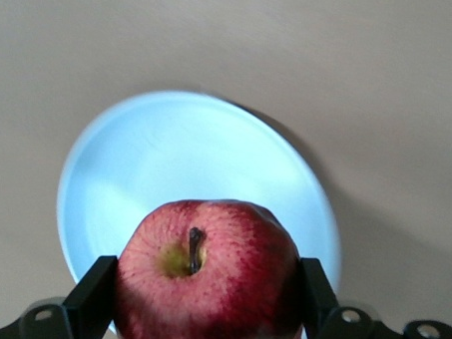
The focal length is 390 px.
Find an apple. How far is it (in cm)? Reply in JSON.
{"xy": [208, 287], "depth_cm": 12.1}
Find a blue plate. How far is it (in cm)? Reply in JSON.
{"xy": [166, 146], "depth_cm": 26.7}
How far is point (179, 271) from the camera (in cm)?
13.2
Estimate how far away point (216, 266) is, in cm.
12.5
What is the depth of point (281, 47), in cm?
24.3
